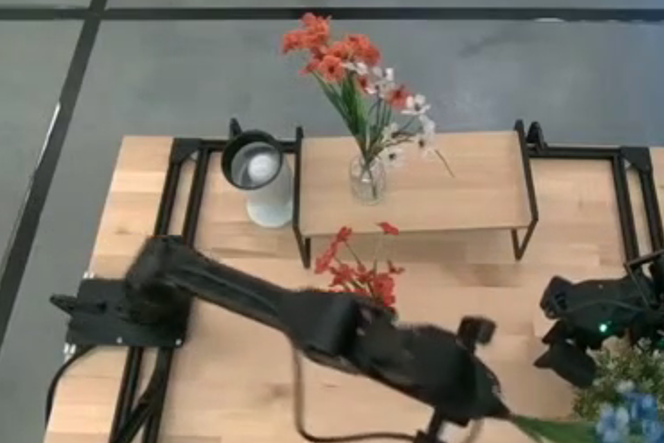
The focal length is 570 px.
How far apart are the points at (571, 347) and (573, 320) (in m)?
0.04
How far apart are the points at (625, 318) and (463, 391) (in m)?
0.25
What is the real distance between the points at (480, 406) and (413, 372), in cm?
10.2
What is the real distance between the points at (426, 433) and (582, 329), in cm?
28.8
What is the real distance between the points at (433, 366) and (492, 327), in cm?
13.9
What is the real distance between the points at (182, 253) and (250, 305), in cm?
10.1
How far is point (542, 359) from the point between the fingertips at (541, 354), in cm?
4.7
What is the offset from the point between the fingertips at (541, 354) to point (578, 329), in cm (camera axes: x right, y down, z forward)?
3.2, -5.2, -8.6
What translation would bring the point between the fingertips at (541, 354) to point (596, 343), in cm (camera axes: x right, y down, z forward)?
5.8, -3.2, -8.5
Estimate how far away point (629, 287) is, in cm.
70.5
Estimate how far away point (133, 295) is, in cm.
66.7
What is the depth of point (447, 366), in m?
0.57
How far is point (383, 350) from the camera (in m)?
0.58
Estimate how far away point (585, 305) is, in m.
0.72
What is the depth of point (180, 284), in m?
0.63
